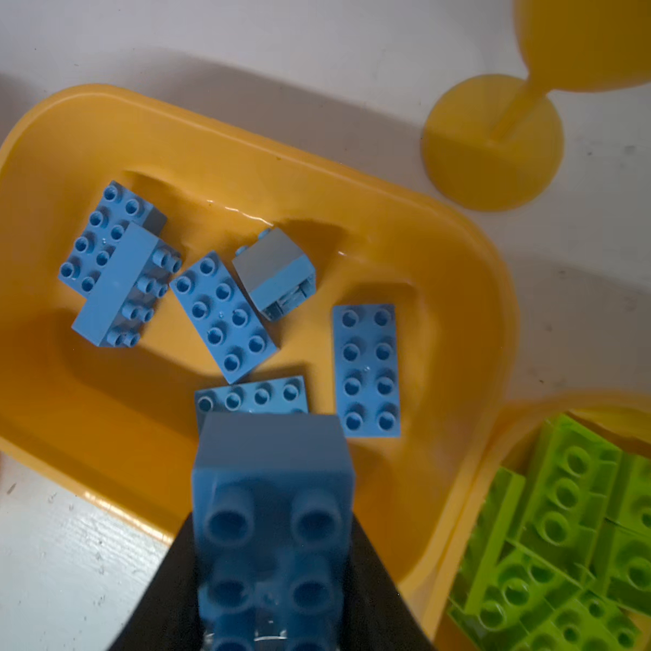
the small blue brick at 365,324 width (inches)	1.2
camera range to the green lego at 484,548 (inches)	6.5
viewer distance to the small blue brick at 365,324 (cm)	19.0
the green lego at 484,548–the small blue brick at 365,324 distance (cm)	10.9
